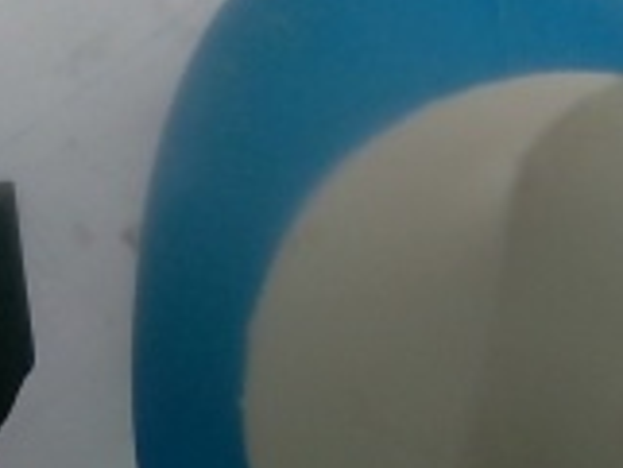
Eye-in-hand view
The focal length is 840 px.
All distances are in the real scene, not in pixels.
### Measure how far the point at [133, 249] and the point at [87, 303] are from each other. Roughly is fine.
Estimated: 19 millimetres.

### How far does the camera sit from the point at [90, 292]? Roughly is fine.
227 millimetres or so.

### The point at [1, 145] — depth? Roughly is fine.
Maybe 222 millimetres.

